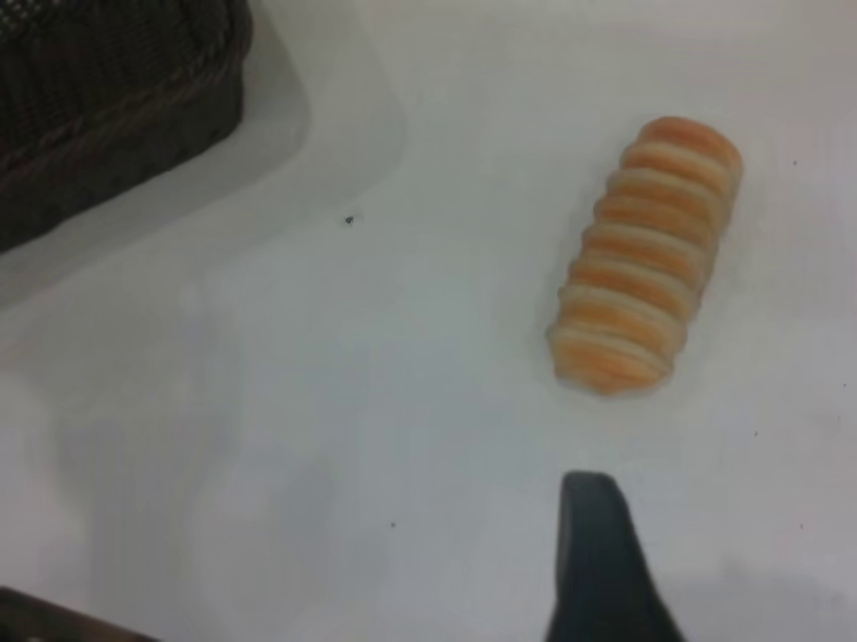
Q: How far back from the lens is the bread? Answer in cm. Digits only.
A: 37.8
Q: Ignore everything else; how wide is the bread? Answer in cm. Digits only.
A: 6.2
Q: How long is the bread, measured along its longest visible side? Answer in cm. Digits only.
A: 14.1
